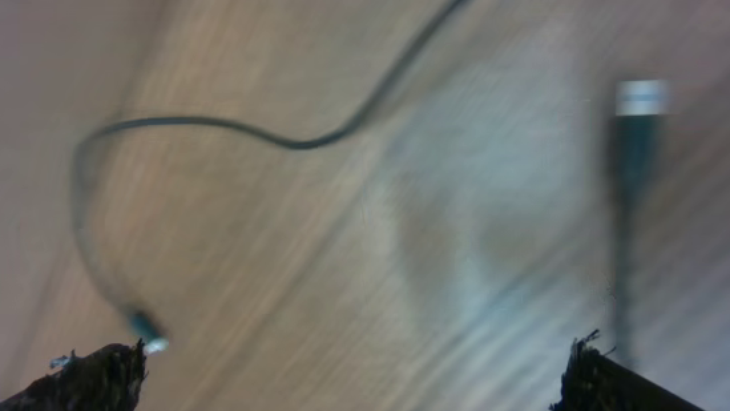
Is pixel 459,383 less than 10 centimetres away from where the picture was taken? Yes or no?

No.

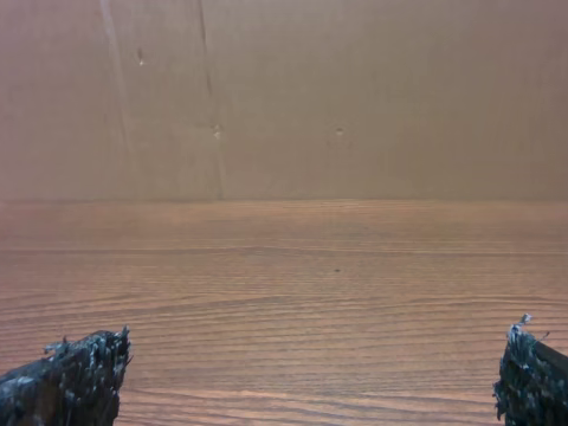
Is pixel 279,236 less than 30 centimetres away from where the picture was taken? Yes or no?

No.

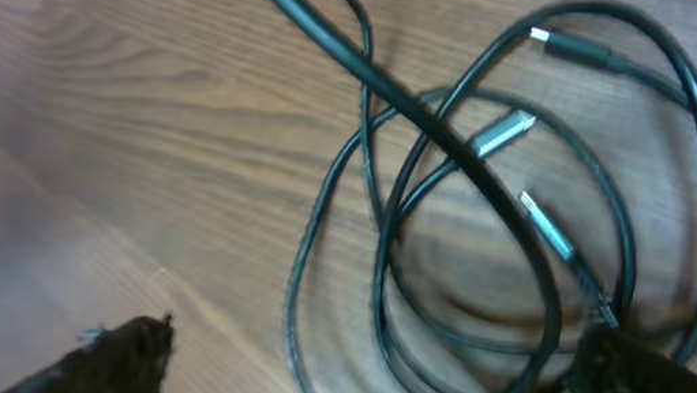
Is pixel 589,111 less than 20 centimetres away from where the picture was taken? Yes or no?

Yes.

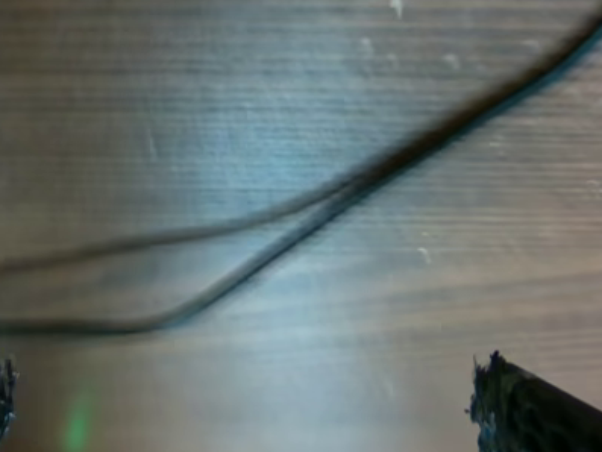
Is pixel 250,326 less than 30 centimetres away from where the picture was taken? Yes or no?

Yes.

